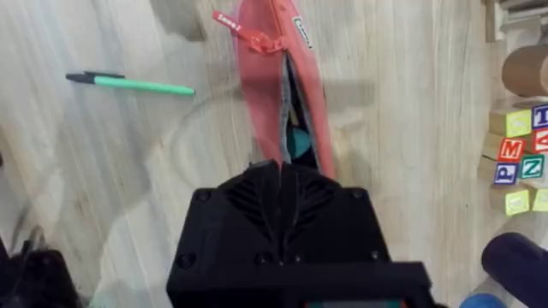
Determine whether the surface at column 1, row 135 is positioned at a distance of less than 18 cm from the camera.
Answer:
No.
please estimate depth for the surface at column 57, row 204
Measure in centimetres. Tell me briefly.
Answer:
That's 40.7 cm.
Quick one: the surface at column 200, row 229 nearer the lens than the surface at column 341, row 162?
Answer:
Yes.
Depth estimate for the surface at column 519, row 133, please. Measure in centimetres. Tell me briefly.
Answer:
I'd estimate 37.8 cm.
